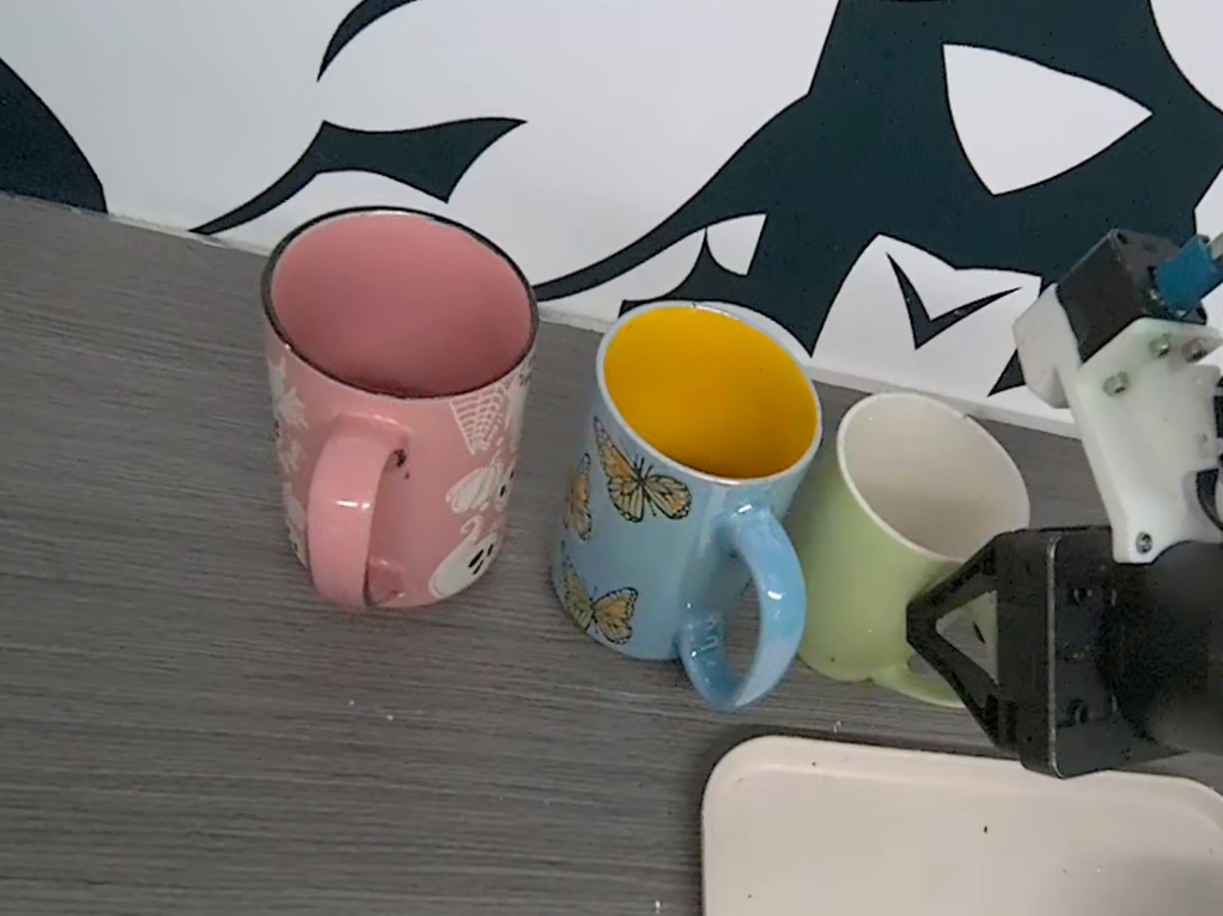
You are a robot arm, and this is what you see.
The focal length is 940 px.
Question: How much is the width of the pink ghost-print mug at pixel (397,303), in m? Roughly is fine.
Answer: 0.08

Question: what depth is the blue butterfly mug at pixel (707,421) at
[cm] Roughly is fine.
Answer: 39

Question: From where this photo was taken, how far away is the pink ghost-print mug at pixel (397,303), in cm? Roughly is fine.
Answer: 35

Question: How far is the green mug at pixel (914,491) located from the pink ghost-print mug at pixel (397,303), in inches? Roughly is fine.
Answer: 9

